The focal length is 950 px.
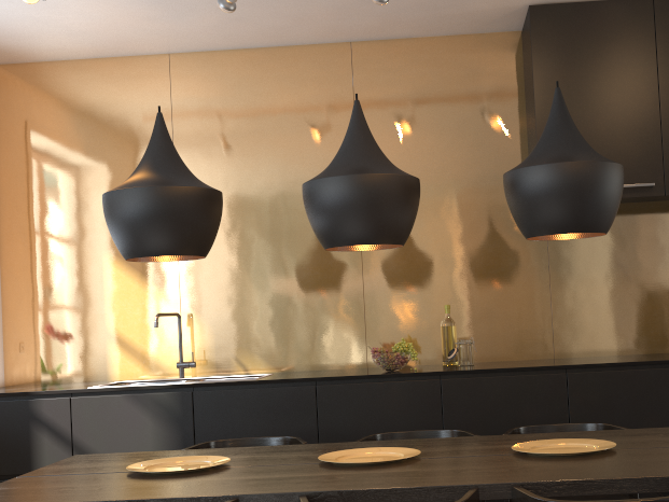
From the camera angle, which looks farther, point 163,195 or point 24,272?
point 24,272

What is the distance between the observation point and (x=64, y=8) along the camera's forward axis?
4891mm

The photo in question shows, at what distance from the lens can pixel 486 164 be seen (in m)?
5.47

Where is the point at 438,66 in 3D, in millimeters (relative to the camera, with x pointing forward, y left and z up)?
(5545, -608, 1070)

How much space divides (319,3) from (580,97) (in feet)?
4.72

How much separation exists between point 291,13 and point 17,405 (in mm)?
2466

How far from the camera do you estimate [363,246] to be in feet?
11.4

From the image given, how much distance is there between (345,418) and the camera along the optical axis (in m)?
4.76

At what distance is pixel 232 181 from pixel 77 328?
125 cm

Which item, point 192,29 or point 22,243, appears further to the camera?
point 22,243

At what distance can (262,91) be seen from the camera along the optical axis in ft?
18.5

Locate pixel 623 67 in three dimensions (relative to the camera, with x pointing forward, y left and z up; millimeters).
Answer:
(4957, -1516, 965)

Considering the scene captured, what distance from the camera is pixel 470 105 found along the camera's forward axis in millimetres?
5510

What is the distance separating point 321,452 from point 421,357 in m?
2.01

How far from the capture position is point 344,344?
5.49m

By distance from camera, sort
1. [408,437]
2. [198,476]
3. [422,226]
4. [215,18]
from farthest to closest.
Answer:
[422,226] → [215,18] → [408,437] → [198,476]

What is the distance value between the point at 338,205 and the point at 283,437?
1437 millimetres

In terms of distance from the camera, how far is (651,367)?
4.63m

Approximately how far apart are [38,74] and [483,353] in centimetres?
309

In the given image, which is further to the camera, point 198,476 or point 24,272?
point 24,272

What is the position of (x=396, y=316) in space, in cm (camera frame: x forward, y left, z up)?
(547, -36, -38)

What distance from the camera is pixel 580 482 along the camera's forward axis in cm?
262

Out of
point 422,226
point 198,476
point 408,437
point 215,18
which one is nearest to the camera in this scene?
point 198,476
